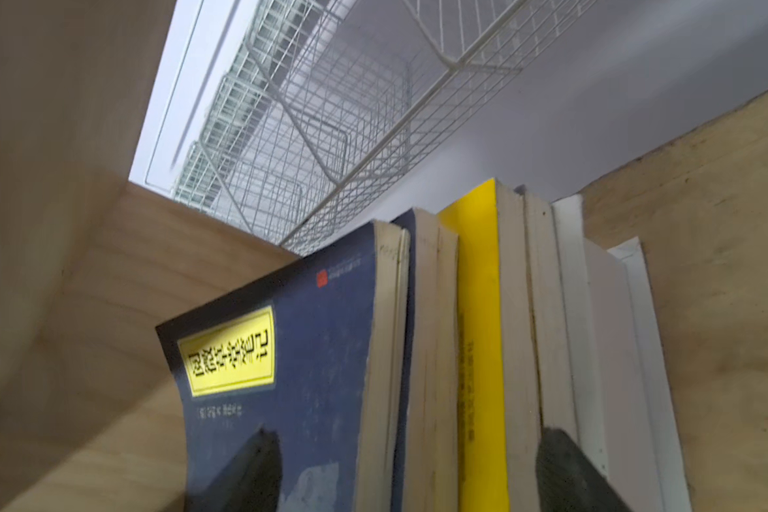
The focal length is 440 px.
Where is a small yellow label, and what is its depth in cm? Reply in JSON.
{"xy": [230, 353], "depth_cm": 20.8}
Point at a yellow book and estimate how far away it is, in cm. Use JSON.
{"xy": [492, 418], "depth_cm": 12.9}
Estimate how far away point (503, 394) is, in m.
0.129
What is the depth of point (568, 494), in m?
0.075
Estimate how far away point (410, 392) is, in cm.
13.1
